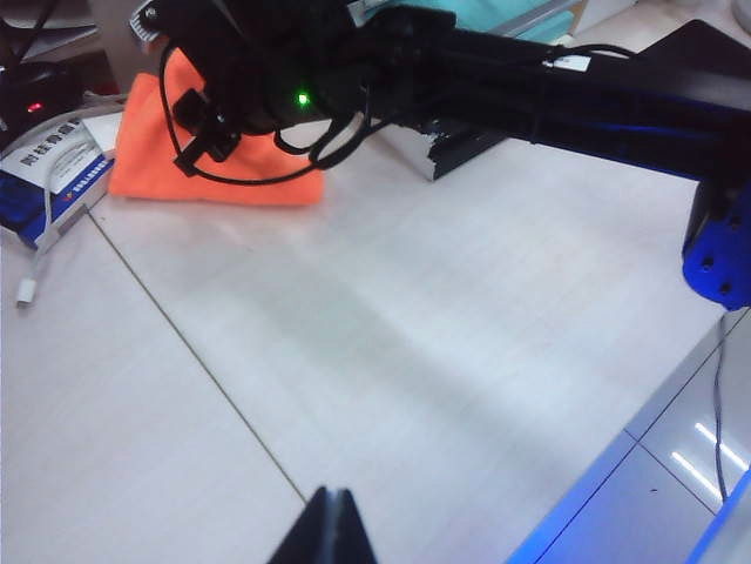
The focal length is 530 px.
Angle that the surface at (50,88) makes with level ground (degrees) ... 79
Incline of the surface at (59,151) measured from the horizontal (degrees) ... 1
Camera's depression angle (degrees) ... 57
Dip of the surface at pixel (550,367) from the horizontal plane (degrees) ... 0
